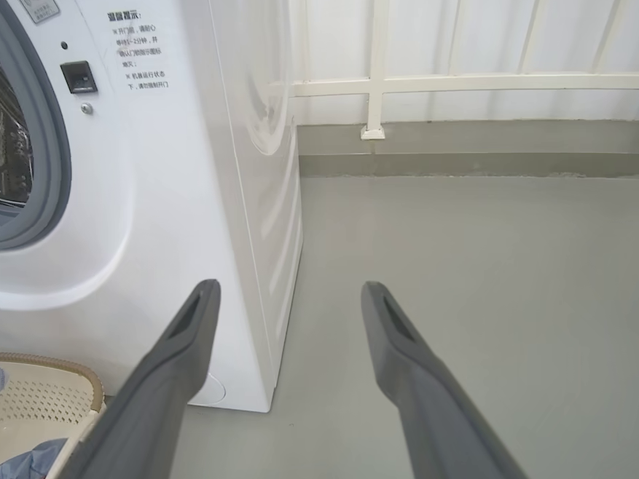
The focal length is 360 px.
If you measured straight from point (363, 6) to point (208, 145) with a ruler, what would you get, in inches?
32.3 in or so.
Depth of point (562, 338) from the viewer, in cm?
About 58.9 cm from the camera.
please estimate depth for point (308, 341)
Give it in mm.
That's 593 mm.
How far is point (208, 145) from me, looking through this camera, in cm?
Close to 25.0 cm.
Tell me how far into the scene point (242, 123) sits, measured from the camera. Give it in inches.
Looks like 12.2 in.
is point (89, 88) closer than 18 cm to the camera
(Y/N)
N
